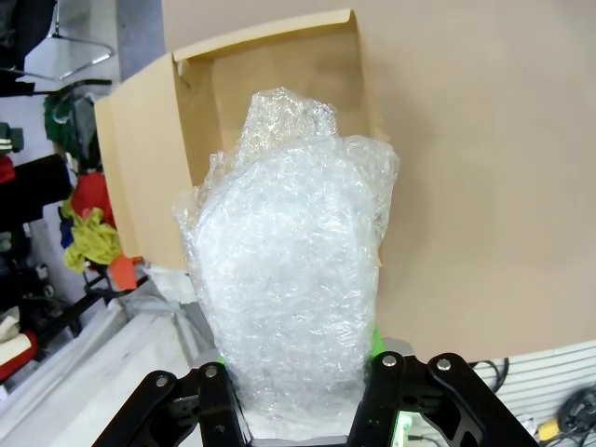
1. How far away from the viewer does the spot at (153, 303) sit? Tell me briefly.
The spot at (153, 303) sits 168.7 centimeters from the camera.
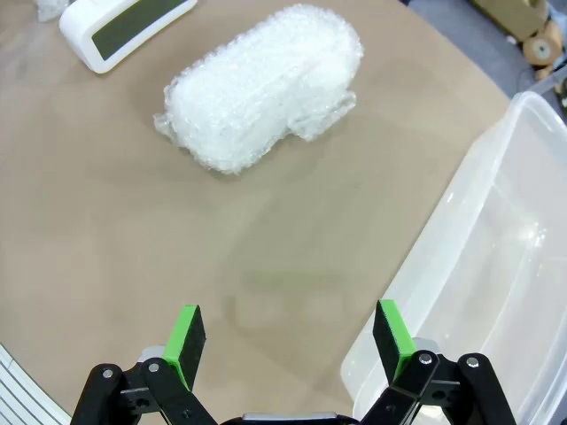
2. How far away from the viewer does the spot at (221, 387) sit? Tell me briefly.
The spot at (221, 387) sits 24.2 centimeters from the camera.
